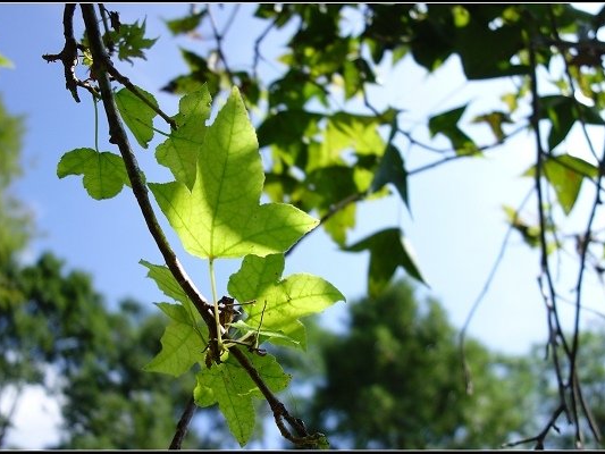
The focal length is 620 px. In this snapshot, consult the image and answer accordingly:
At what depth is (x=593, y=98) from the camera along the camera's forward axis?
78 cm

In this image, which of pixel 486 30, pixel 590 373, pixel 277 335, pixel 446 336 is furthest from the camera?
pixel 446 336

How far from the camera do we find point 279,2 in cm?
87

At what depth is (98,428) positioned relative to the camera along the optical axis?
9.27 meters

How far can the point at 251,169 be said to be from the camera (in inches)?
8.0

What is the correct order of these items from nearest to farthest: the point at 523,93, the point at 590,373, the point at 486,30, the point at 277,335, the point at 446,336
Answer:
the point at 277,335
the point at 486,30
the point at 523,93
the point at 590,373
the point at 446,336

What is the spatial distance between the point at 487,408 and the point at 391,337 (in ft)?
6.38

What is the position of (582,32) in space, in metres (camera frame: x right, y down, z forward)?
(0.29, -0.20, 0.65)

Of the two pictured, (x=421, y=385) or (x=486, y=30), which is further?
(x=421, y=385)

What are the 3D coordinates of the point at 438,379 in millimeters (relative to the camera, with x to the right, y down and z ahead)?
(2263, 2537, 10338)

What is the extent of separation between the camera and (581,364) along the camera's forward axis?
9.12m

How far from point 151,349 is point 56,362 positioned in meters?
1.76

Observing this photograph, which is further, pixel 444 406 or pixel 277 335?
pixel 444 406

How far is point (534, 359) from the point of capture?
9.47 meters

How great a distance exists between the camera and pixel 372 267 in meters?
0.79

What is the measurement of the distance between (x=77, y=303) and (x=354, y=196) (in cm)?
1074

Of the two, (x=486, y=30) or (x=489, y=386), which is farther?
(x=489, y=386)

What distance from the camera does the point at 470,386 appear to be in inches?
25.7

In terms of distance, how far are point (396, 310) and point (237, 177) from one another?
1122 cm

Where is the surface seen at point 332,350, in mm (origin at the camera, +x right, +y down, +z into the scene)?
(533, 2223, 11273)

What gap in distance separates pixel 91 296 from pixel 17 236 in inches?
107

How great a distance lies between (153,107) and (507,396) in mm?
10711

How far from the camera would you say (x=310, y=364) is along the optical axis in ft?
33.6
